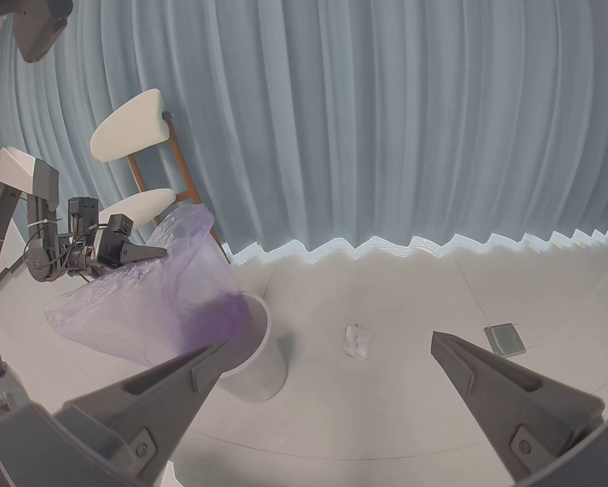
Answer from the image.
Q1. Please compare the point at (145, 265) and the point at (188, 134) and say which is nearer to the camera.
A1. The point at (145, 265)

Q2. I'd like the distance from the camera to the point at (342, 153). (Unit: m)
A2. 0.763 meters

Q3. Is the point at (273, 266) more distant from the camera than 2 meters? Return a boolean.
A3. False

